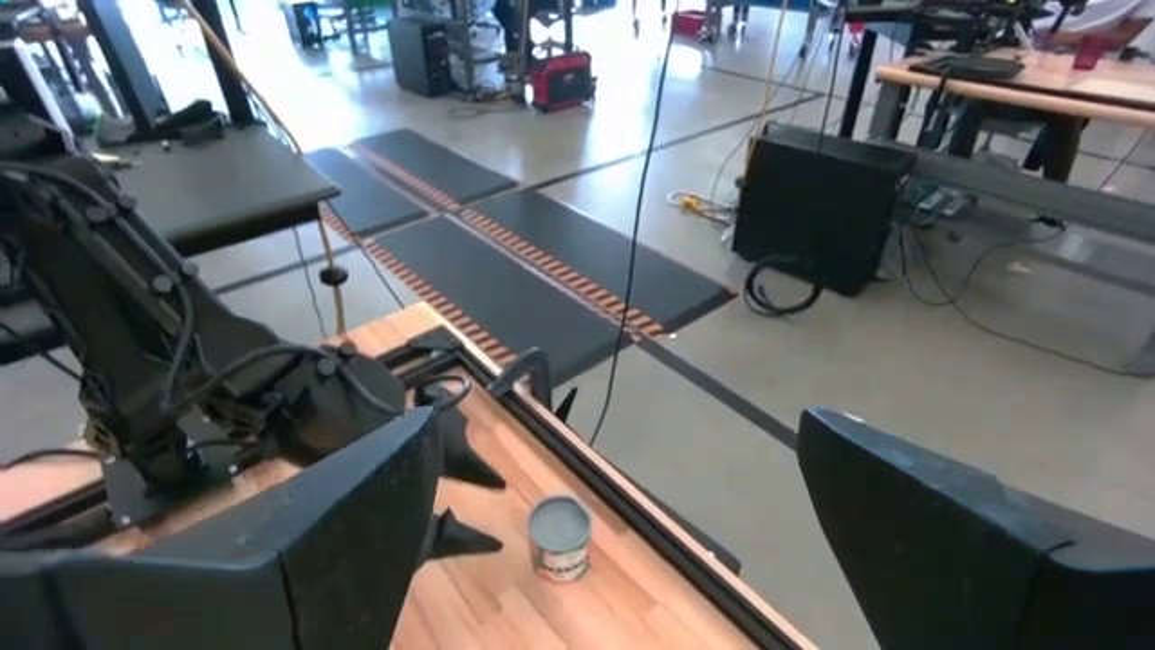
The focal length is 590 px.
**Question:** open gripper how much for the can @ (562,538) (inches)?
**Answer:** 2.3

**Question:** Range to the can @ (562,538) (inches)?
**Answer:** 22.1

